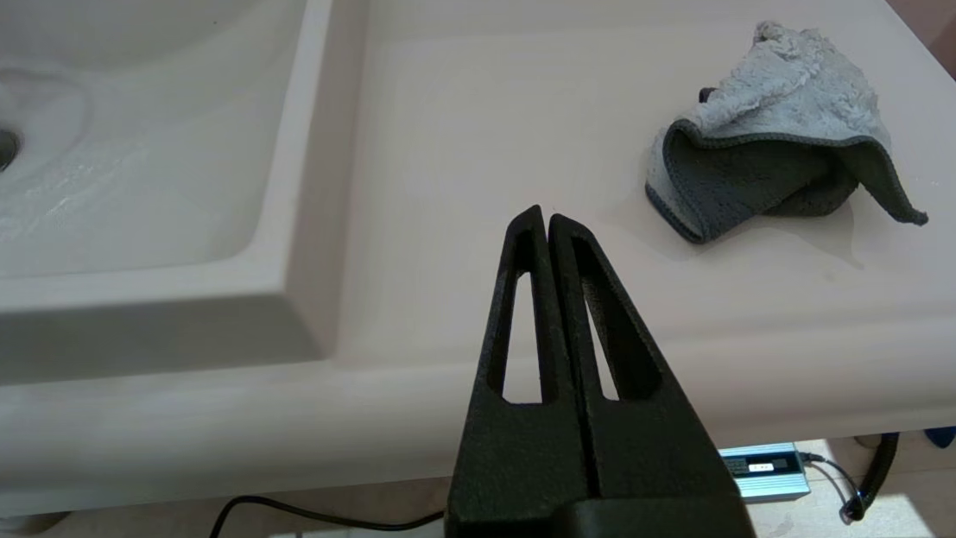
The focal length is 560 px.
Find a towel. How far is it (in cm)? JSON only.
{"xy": [771, 151], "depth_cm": 25.6}
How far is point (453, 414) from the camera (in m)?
0.232
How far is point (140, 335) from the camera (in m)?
0.212
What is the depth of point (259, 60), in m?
0.385
